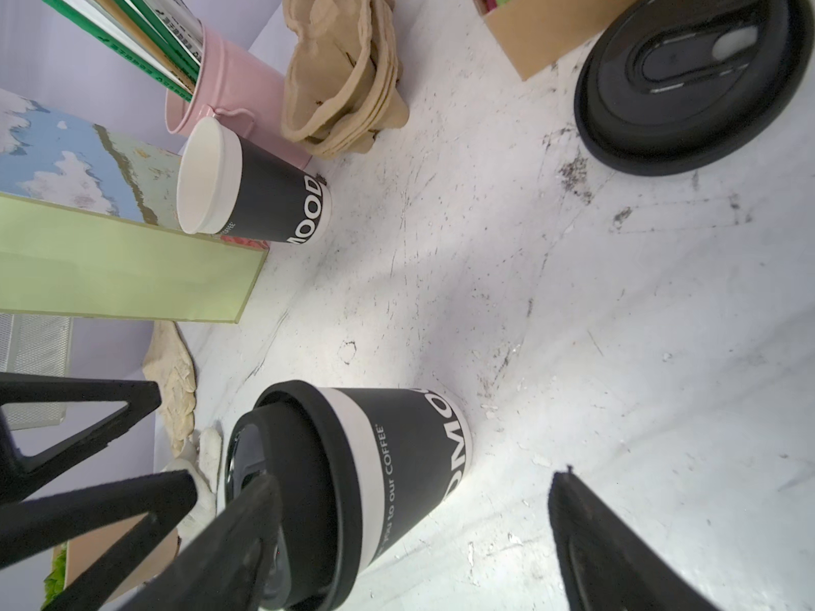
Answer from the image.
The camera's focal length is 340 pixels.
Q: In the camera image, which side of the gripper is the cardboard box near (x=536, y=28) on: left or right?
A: right
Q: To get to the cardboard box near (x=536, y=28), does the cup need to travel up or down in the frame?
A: up
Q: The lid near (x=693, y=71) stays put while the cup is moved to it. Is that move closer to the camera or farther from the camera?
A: closer
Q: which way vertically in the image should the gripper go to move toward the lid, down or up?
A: up
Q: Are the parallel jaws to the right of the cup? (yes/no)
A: yes
